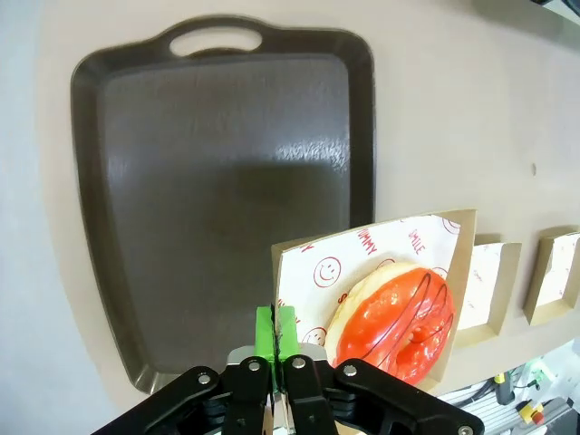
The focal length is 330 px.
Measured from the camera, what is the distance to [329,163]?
12.75 inches

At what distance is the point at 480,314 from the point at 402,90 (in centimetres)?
32.0

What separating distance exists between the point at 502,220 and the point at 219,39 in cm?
40.6

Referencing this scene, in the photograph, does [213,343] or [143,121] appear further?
[213,343]

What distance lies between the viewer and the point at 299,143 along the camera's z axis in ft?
1.04

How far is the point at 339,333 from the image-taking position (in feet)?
0.53

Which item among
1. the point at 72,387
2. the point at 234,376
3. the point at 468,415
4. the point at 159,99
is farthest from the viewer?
the point at 72,387

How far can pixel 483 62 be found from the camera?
31.5 centimetres

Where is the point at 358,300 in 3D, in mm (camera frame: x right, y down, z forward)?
(38, 38, 159)

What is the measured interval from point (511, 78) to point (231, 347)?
1.618 ft

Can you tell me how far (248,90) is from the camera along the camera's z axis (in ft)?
0.98

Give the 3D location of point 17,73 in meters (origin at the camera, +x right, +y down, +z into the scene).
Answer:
(-0.305, -0.173, 0.258)

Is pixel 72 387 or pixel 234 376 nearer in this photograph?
pixel 234 376

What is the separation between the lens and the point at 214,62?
0.29m

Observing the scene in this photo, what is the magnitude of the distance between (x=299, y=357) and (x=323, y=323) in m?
0.07

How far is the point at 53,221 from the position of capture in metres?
0.31

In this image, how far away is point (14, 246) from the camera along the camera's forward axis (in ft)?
1.02

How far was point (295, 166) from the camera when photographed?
32.2cm

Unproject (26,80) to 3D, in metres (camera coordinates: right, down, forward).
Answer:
(-0.289, -0.162, 0.262)

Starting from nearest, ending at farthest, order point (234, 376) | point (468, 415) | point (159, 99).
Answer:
point (468, 415)
point (234, 376)
point (159, 99)

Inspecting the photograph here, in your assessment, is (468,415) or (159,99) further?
(159,99)

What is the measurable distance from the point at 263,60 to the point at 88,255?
279 millimetres

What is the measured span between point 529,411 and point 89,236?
120.2 centimetres
